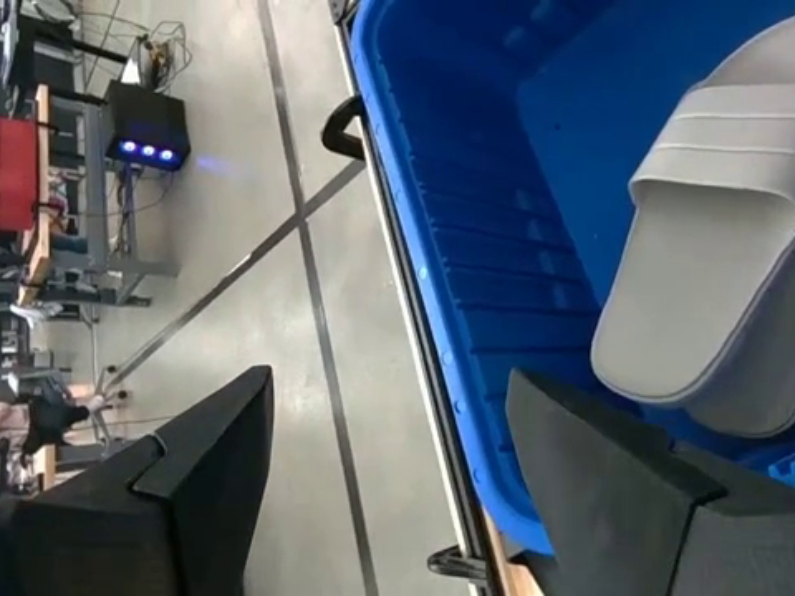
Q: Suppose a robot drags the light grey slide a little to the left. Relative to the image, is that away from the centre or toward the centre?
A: toward the centre
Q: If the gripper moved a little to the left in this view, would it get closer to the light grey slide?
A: no
